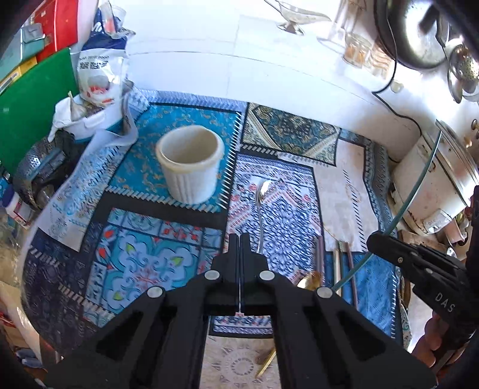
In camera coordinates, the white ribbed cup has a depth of 0.262 meters.
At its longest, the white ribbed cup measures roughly 0.120 meters.
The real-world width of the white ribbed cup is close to 0.085 meters.
